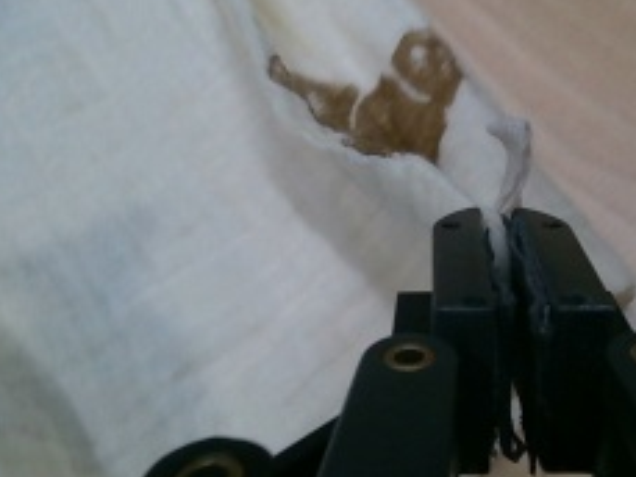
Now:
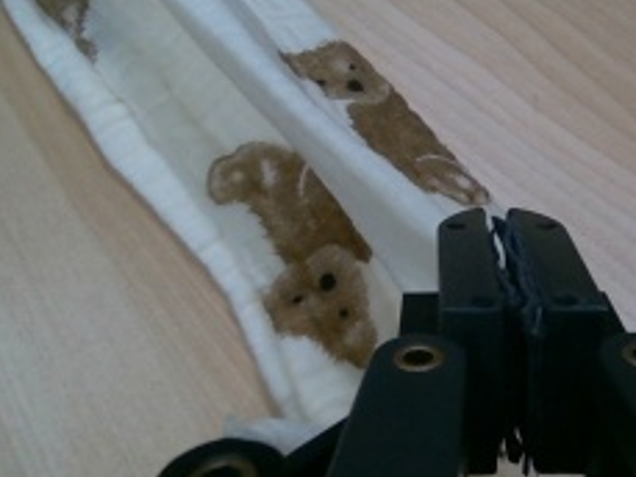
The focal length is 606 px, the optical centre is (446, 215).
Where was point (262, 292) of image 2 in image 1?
moved
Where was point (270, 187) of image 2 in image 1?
moved
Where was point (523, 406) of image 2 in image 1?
on the gripper
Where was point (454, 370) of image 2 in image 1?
on the gripper
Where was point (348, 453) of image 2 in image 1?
on the gripper
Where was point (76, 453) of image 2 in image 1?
out of view
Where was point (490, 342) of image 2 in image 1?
on the gripper
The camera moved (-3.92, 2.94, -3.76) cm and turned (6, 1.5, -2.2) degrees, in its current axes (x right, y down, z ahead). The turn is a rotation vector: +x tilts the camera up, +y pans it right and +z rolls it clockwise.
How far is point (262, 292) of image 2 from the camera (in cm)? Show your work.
In image 1: it moved, so can't triangulate
Depth by eye ≈ 16.6 cm
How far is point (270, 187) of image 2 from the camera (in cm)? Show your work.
In image 1: it moved, so can't triangulate
Depth by eye ≈ 17.9 cm
